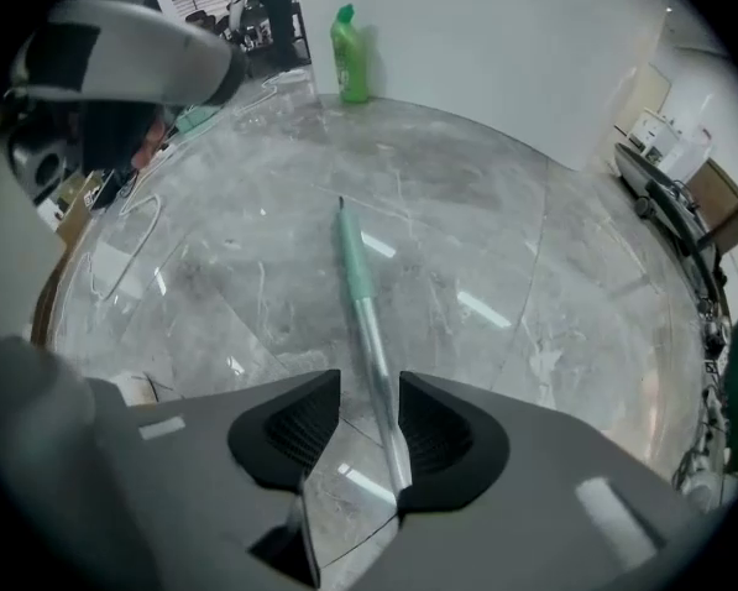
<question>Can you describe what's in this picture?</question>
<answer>A gripper with black fingertips is at a slender tool with a green and silver body on a shiny grey surface, with a green bottle by a white panel and a cluttered room behind.</answer>
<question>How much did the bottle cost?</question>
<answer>The photo doesn't show what the bottle cost, so I can't tell.</answer>
<question>Of the spot at (455, 176) and the spot at (453, 229), which one is farther from the camera?</question>
<answer>spot at (455, 176)</answer>
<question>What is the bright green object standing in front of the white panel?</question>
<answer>It is a plastic bottle with an angled neck, like those used for toilet cleaner.</answer>
<question>Which is farther from the spot the photo was taken from, the point at (351, 267) or the spot at (282, 195)?</question>
<answer>spot at (282, 195)</answer>
